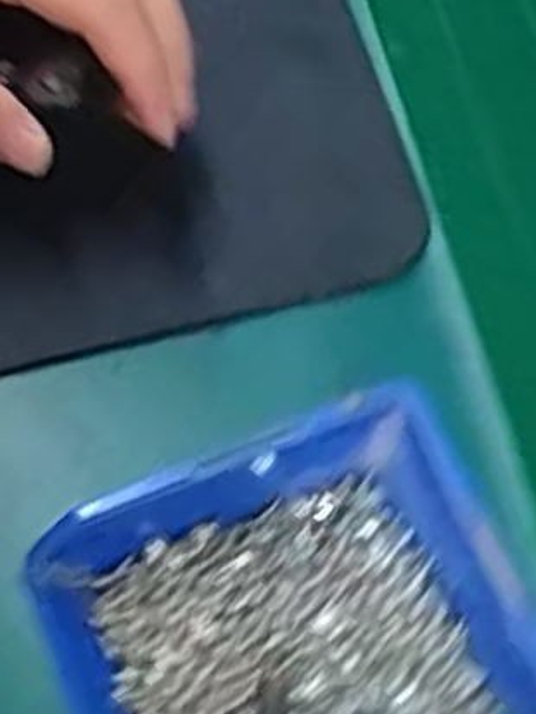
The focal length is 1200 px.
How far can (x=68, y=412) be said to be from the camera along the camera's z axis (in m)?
0.397

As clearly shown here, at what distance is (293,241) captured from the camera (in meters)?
0.422

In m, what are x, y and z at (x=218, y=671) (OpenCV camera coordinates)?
(-0.014, 0.089, 0.350)

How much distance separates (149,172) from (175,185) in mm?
10

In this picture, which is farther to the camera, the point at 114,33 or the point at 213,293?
the point at 213,293

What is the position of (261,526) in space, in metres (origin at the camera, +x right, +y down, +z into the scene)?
(-0.002, 0.051, 0.368)

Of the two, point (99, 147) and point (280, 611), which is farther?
point (99, 147)

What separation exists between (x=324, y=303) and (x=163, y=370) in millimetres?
59

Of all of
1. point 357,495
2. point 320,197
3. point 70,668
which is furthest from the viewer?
point 320,197

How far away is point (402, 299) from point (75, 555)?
0.475 feet

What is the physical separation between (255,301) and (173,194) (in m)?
0.046

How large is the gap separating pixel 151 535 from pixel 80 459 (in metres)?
0.046

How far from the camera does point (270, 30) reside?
45.2cm

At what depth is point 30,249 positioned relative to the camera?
15.93 inches

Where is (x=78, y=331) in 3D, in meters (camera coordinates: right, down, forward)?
(-0.064, -0.009, 0.402)

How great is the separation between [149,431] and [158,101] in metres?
0.111

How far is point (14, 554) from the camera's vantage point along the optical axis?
0.379m

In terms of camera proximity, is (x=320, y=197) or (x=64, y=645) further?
(x=320, y=197)

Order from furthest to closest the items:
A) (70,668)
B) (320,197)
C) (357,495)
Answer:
(320,197)
(357,495)
(70,668)

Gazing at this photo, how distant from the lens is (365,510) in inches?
14.86

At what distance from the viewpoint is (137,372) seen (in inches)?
15.83

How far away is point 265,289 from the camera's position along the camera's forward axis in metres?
0.414

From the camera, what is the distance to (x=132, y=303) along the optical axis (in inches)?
15.95
